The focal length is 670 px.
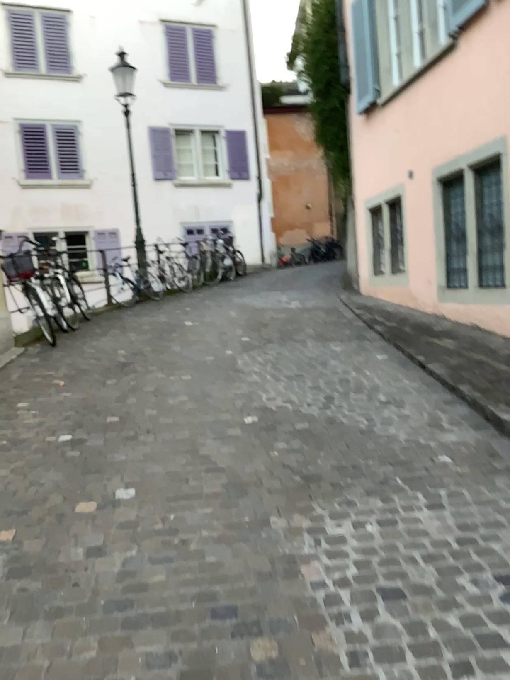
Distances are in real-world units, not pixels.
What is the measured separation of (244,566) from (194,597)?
0.85ft

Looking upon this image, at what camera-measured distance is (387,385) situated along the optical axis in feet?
15.6

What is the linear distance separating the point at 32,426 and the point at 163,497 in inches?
60.1

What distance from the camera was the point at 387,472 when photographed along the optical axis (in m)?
3.31

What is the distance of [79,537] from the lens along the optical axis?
109 inches

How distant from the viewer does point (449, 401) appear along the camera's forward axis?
4.44m

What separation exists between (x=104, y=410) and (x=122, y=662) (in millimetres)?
2683

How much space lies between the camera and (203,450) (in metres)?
3.75

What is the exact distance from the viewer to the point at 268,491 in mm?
3172

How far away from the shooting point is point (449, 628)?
209cm

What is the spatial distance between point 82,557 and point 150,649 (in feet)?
2.21

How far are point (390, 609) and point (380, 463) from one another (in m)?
1.28

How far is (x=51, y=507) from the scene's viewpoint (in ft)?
10.1

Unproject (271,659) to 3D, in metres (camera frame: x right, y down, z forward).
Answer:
(0.05, 0.96, 1.99)

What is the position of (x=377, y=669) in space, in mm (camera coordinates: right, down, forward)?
(354, 951, 1929)

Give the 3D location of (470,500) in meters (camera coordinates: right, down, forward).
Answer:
(0.94, 0.71, 2.94)

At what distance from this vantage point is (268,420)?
13.9ft
